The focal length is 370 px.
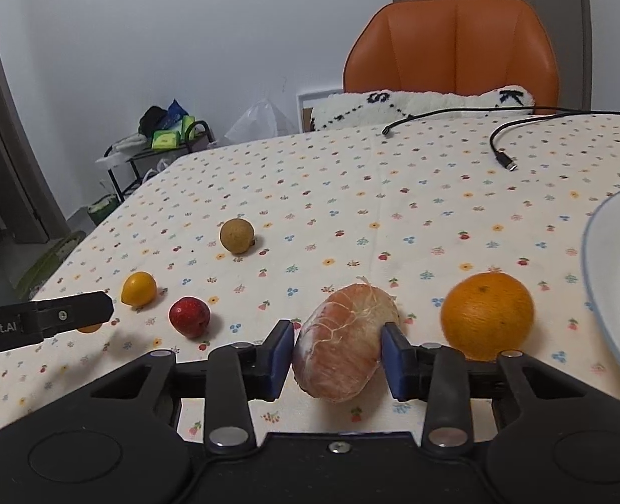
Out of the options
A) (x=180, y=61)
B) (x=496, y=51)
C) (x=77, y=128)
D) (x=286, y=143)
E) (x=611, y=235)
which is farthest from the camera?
(x=77, y=128)

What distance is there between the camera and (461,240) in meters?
0.232

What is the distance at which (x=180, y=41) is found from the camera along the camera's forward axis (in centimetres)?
157.1

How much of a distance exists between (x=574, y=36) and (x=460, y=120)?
1408 mm

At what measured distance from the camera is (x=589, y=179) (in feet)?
0.806

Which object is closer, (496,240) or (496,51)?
(496,240)

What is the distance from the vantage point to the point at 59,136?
2084mm

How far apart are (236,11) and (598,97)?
1.674 m

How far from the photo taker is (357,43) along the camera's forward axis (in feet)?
2.482

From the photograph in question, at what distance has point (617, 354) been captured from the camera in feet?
0.321

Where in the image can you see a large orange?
(487,321)

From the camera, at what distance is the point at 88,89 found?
1.823 meters

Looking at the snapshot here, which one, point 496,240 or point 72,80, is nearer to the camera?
point 496,240

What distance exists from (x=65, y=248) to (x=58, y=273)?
2325 millimetres

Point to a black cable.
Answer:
(504, 159)

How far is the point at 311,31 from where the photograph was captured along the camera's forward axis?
1436mm

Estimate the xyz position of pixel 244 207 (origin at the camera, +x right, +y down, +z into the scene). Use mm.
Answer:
(-61, -40, 342)

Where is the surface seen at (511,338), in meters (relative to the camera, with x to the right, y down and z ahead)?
(0.085, 0.037, 0.140)

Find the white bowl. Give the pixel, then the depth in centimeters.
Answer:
(599, 259), 14.4 centimeters

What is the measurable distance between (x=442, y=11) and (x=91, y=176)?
238.7 centimetres
